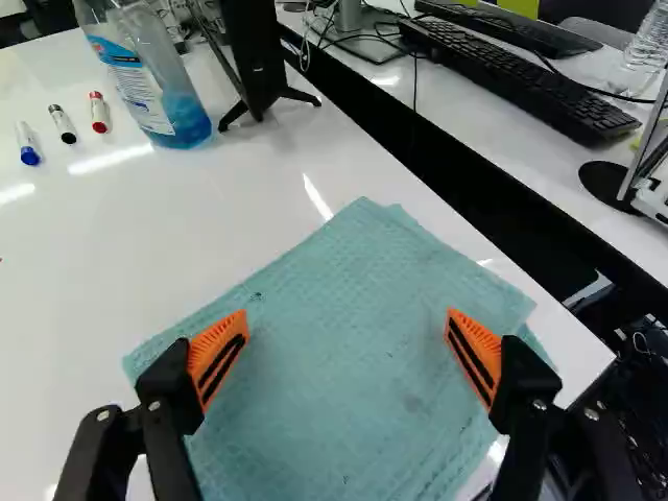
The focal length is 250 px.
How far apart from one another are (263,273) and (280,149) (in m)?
0.189

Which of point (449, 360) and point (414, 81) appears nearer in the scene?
point (449, 360)

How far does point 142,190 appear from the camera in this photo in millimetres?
283

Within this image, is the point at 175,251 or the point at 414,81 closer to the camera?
the point at 175,251

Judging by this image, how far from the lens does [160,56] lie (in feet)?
0.822

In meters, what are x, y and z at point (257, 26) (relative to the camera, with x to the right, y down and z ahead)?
(-0.084, -0.227, 0.237)

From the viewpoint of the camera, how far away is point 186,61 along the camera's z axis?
488 mm

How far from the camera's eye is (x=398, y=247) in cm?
22.7

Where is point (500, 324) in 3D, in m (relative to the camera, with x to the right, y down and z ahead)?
(0.117, 0.047, 0.186)

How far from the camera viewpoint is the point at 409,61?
1.523 feet

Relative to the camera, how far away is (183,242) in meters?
0.242

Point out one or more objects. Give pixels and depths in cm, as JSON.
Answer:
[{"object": "green towel", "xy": [350, 346], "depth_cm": 18.2}]

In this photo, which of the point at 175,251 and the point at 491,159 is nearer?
the point at 175,251

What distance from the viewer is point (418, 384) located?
0.549ft

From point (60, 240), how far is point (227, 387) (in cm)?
24.5

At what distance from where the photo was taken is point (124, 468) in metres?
0.100

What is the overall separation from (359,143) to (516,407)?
12.54 inches

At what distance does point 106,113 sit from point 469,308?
0.566 m
